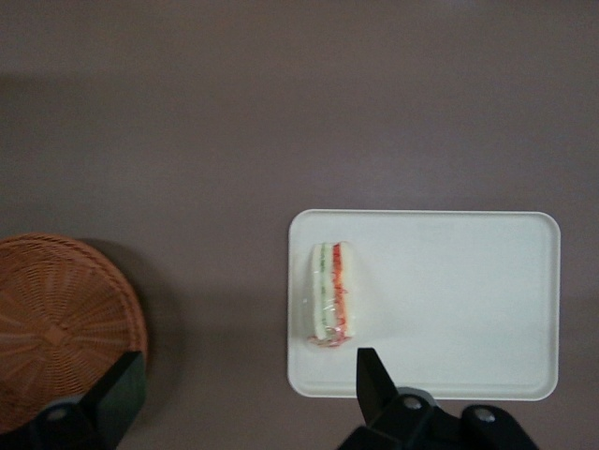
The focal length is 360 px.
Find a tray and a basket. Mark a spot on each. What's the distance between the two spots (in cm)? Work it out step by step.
Tray: at (449, 280), depth: about 51.6 cm
Basket: at (56, 319), depth: about 52.0 cm
Gap in the image plane: about 56.7 cm
Depth gap = 52.0 - 51.6 = 0.4 cm
Total distance = sqrt(gap in the image plane^2 + depth gap^2) = sqrt(56.7^2 + 0.4^2) = 56.7 cm
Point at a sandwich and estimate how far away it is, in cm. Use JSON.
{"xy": [329, 292], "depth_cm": 51.4}
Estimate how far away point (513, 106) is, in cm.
51.8
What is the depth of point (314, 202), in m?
0.524
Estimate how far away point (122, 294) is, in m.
0.475
